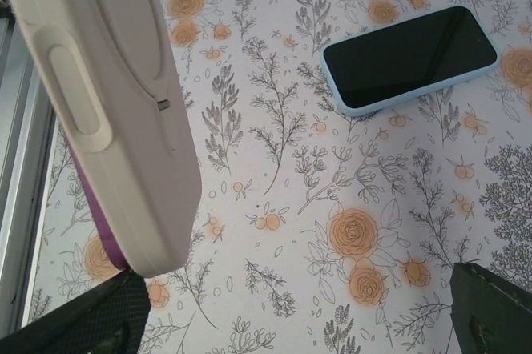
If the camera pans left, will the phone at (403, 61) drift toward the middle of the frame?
No
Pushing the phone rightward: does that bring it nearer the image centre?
No
